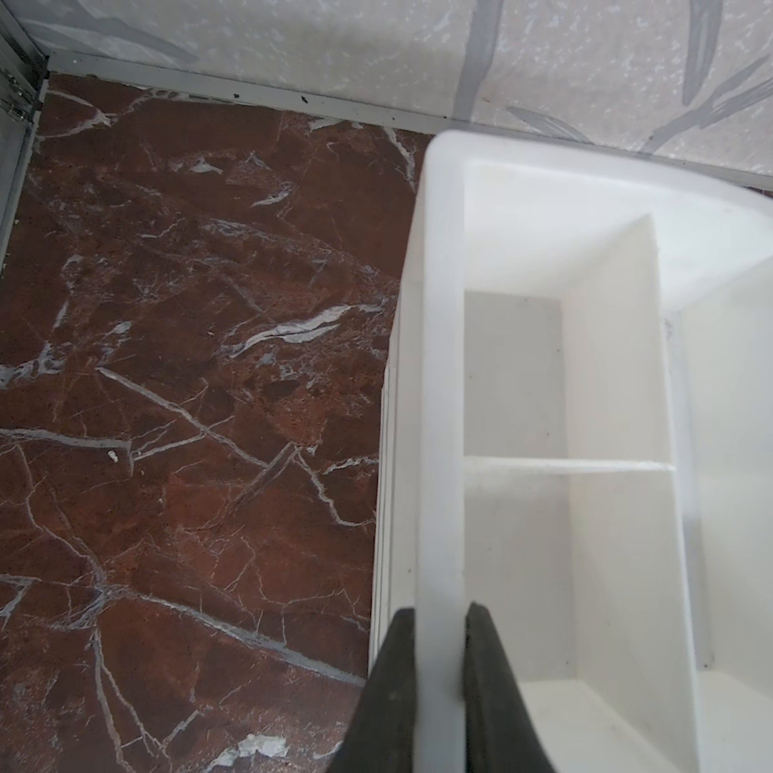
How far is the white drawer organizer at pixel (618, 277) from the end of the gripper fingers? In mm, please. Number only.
105

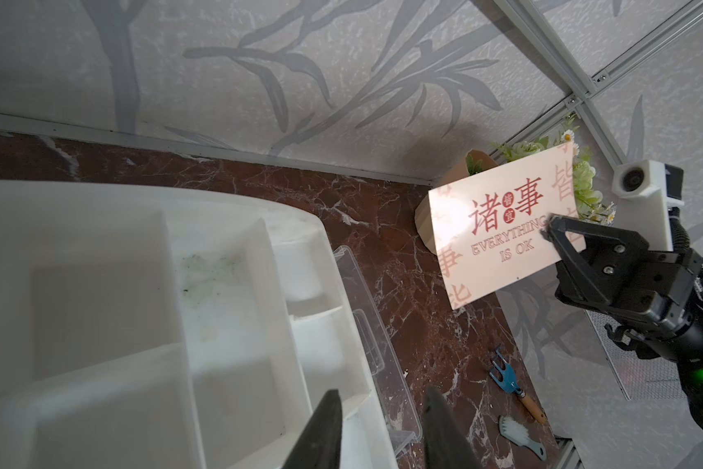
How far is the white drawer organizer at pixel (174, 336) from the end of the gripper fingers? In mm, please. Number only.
96

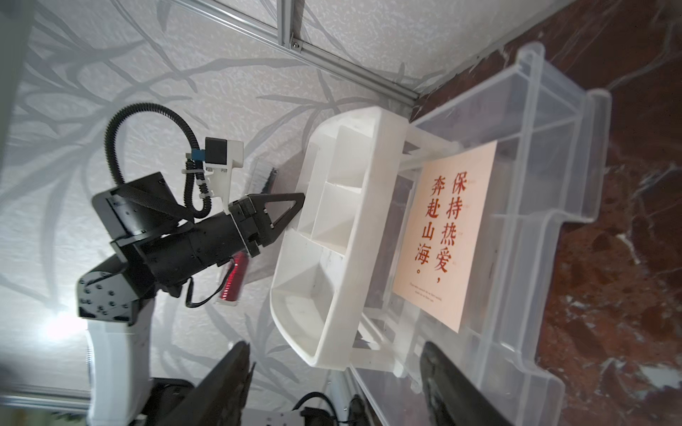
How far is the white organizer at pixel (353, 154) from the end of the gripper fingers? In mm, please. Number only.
203

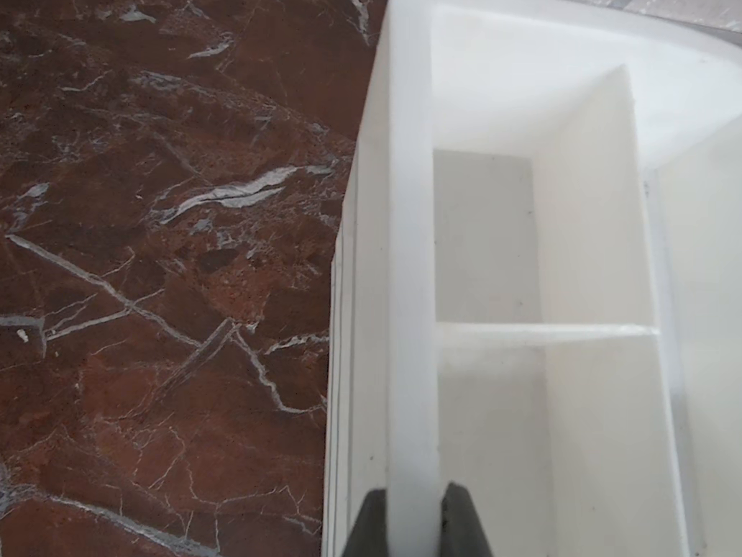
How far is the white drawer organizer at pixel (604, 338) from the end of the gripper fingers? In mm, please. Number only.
71

